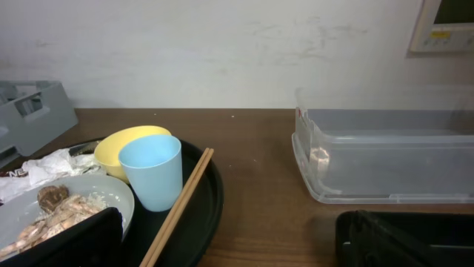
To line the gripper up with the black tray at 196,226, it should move 5 cm left and 16 cm down.
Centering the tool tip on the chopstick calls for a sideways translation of 9 cm left.
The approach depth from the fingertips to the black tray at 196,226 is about 15 cm.
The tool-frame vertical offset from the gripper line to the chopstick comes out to 16 cm down.
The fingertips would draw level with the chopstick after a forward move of 11 cm.
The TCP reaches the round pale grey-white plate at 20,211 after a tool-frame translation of 29 cm left, 16 cm down and 17 cm forward.
